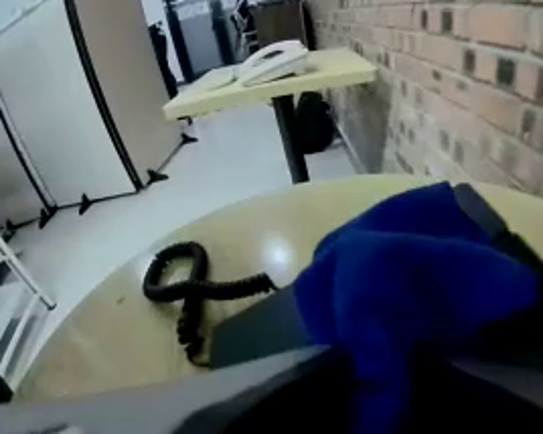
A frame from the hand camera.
How far back from the lens is the cloth at (402, 291) (metres)? Leave out the unit.
0.098
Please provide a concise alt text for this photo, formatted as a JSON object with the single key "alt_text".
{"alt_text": "A blue cloth and a black coiled cord on a rounded table, with another table, partition panels and a wall in the background."}
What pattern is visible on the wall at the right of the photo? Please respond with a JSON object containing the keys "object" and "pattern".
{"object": "wall", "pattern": "brickwork with some darker bricks"}
Has the spot at pixel (126, 122) got more than 1 metre of space between it and the camera? Reply YES or NO.
YES.
I want to know how far the spot at pixel (205, 142) is from the camera. [metres] Leave out the unit.
2.985
What distance is the spot at pixel (319, 118) from the camera at (metres)? Leave out the unit.
2.087
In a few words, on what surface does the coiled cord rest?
A light-coloured, rounded tabletop.
